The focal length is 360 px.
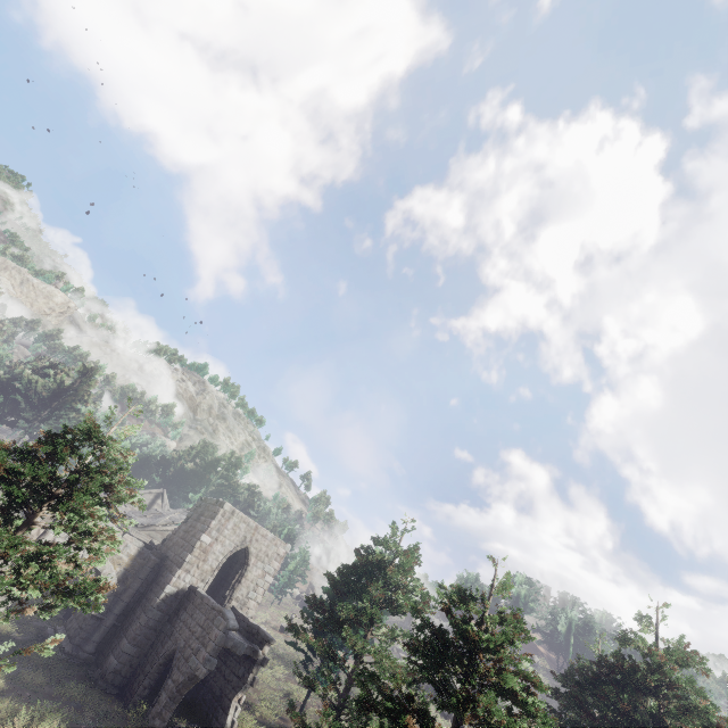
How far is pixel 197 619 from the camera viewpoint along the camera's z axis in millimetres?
18438

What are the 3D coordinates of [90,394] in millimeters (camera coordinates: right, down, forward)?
(-32834, 3618, 43688)

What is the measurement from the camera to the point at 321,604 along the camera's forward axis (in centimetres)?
1611

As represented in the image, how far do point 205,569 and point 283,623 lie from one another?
29151 millimetres

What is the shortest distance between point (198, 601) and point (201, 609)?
844 millimetres

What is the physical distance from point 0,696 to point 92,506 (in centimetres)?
1163

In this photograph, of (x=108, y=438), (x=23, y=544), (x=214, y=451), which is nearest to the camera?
(x=23, y=544)

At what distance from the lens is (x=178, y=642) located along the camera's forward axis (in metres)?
18.1

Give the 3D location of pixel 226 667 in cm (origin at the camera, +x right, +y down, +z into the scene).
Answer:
(-727, 1608, 1931)

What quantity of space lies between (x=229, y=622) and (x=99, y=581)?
857cm

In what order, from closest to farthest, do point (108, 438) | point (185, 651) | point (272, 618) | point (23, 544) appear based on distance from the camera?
1. point (23, 544)
2. point (108, 438)
3. point (185, 651)
4. point (272, 618)

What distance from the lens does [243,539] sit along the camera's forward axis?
23609mm

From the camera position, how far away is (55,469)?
11195 mm

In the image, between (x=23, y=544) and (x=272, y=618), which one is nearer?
(x=23, y=544)

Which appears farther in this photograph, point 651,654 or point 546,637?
point 546,637

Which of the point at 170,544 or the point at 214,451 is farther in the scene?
the point at 214,451

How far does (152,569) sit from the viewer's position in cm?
2227

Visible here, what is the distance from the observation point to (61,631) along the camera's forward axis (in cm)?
2039

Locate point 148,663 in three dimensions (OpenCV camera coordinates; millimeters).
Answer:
(-10909, 15169, 18422)

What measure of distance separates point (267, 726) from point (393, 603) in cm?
1150

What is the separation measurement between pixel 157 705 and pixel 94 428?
45.7 feet

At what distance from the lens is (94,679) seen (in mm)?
18328

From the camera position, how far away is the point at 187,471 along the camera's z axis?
56.8m
